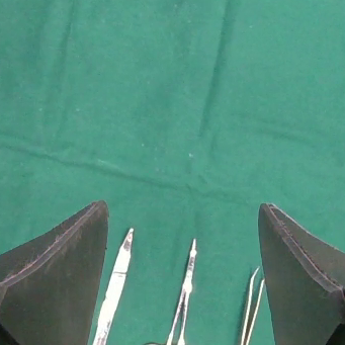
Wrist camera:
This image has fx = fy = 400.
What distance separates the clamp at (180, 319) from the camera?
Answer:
I'd estimate 0.360 meters.
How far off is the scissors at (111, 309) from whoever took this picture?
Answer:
Roughly 0.351 meters from the viewpoint.
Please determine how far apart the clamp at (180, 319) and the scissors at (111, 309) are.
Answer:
About 0.062 meters.
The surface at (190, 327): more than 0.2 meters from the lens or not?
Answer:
Yes
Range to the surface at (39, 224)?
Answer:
The camera is 0.342 meters from the surface at (39, 224).
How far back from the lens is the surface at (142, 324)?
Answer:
Roughly 0.355 meters from the viewpoint.
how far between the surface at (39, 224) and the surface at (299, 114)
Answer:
I get 0.259 meters.
